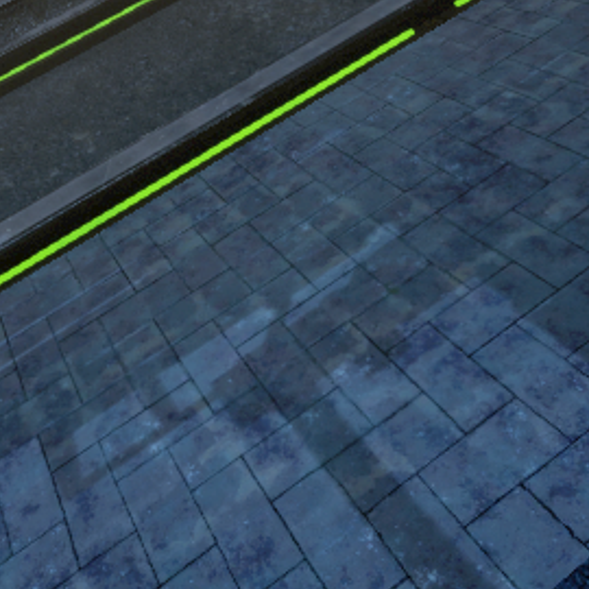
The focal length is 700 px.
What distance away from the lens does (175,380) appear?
5.69 m

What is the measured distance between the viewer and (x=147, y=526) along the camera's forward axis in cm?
493

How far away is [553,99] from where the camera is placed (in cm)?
676

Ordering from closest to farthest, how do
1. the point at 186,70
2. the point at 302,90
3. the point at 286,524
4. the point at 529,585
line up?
the point at 529,585, the point at 286,524, the point at 302,90, the point at 186,70

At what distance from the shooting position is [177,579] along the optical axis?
4659 millimetres

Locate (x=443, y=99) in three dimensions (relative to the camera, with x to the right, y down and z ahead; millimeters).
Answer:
(1529, -2063, 7227)

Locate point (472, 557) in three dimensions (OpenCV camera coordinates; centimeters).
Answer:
(93, 137, 434)

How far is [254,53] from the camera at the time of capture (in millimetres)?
11463

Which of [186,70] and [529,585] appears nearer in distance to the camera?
[529,585]

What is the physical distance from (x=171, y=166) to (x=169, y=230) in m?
2.45

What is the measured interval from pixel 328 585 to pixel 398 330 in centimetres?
182

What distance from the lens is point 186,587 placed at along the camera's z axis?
15.1 ft

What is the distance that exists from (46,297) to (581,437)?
4.73 m

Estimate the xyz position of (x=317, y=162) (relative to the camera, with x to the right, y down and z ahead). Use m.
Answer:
(0.21, -1.38, 7.09)

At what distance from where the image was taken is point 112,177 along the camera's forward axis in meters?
8.65

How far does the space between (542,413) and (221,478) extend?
2103mm

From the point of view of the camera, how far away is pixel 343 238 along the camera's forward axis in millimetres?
6252

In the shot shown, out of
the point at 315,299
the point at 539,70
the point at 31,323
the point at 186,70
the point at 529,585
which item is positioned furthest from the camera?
the point at 186,70

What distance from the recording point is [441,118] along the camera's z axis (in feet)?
23.0

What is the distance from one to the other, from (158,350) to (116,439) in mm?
820

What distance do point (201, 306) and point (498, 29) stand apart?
472 centimetres

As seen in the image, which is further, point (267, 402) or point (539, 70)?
point (539, 70)

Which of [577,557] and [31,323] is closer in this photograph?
[577,557]
